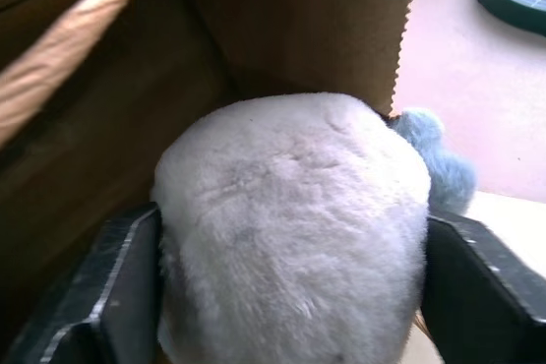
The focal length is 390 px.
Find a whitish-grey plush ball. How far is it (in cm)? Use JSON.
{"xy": [292, 220], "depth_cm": 7.7}
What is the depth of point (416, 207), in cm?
8.2
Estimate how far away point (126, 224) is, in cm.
7.8
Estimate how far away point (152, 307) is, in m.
0.080
